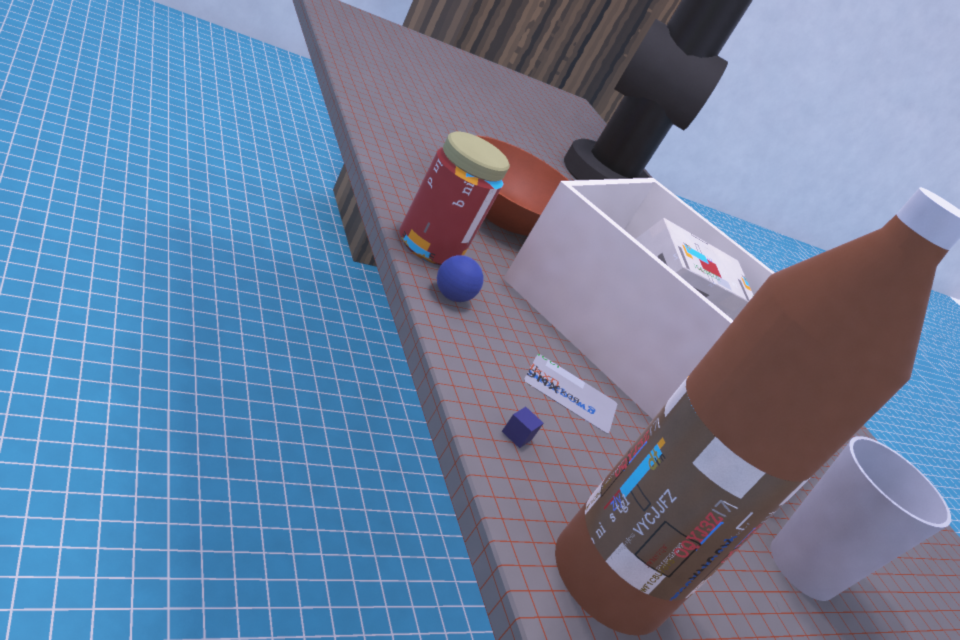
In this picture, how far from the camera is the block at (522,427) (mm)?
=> 594 millimeters
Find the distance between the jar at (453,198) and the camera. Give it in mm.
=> 716 millimeters
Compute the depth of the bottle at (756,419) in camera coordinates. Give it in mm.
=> 413 millimeters
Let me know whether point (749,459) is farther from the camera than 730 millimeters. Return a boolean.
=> false
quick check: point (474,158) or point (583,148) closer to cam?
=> point (474,158)
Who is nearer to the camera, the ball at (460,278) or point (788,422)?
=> point (788,422)
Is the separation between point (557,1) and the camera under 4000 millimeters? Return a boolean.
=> true
